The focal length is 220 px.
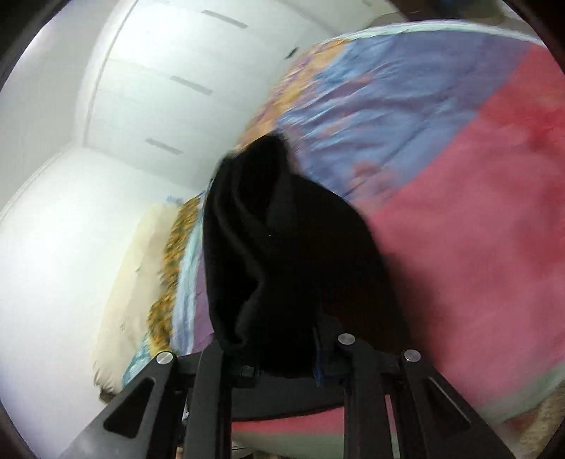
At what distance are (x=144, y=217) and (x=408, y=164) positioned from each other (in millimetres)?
1996

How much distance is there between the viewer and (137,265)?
1.32m

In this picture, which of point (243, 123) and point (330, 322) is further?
point (243, 123)

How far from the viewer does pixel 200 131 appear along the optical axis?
2.04m

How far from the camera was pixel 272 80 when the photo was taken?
1.74 metres

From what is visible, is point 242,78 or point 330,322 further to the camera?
point 242,78

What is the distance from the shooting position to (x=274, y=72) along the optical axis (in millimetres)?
1669

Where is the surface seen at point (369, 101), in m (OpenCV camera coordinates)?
(0.158, -0.267, 0.326)

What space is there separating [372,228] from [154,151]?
2.69m

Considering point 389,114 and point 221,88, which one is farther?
point 221,88

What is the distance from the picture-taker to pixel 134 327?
3.433ft

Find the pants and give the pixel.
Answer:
(283, 247)

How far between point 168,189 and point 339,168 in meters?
2.52

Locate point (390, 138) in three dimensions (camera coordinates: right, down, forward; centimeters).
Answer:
(15.3, -15.2, 26.6)

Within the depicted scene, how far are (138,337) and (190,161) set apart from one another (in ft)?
6.55

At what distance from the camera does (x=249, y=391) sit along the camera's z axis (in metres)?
0.32

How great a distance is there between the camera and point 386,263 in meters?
0.22

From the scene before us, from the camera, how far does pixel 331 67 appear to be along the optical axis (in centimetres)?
54.4
